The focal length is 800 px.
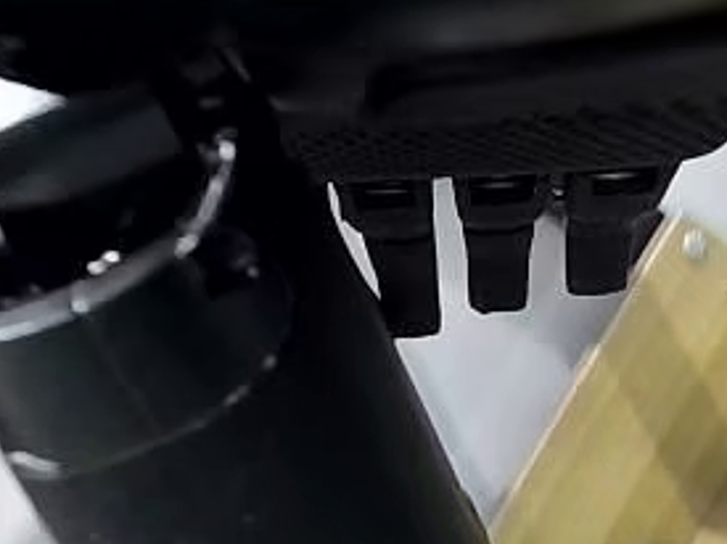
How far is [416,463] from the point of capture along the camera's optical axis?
0.07m

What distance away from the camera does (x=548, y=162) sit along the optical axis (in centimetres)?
8.2

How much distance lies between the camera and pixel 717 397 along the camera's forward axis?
34.5 centimetres

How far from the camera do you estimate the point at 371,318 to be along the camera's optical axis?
2.81 inches

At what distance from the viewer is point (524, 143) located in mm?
78

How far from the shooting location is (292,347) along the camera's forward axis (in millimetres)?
62

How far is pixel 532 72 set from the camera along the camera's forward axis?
62mm

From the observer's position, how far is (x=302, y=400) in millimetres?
63

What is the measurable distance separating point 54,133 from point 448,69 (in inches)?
1.11

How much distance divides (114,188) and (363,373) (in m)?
0.02

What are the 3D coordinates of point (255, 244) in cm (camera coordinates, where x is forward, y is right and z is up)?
(6.0, -0.8, 0.2)

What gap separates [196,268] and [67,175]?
0.037 ft

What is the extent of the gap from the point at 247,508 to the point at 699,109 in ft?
0.17

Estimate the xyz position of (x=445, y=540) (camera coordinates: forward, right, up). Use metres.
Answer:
(0.073, 0.008, -0.025)

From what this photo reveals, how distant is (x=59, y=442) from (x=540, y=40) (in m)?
0.04

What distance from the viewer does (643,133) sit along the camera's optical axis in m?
0.07

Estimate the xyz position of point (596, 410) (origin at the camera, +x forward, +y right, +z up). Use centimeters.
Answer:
(34.0, 10.2, -6.0)

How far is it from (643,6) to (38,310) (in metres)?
0.05
